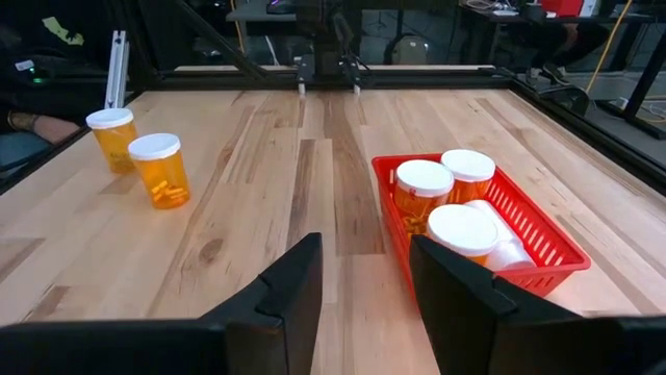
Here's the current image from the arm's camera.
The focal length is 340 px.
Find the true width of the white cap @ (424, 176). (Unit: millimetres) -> 45
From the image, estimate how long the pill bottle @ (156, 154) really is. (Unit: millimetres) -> 75
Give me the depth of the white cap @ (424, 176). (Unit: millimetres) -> 271
